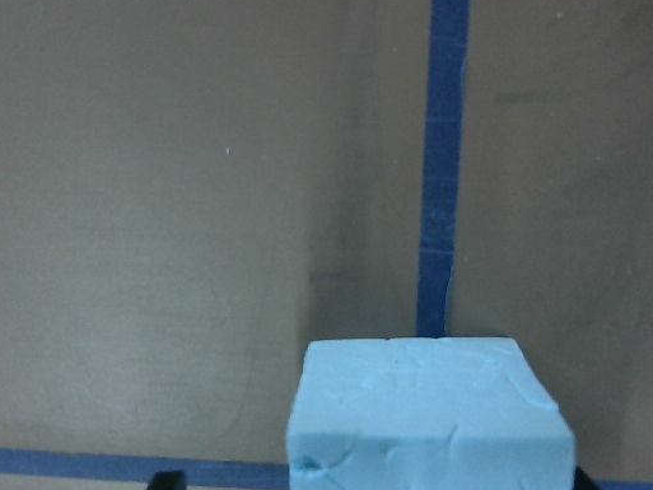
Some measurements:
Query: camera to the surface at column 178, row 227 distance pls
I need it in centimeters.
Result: About 17.7cm.
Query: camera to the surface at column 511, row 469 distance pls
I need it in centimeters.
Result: About 12.0cm.
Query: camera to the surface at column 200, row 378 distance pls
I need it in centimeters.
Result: About 18.6cm.
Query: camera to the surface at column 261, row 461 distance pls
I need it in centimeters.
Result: About 19.1cm.
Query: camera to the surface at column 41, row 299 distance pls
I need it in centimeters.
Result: About 18.6cm.
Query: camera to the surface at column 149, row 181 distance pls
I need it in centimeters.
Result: About 17.5cm.
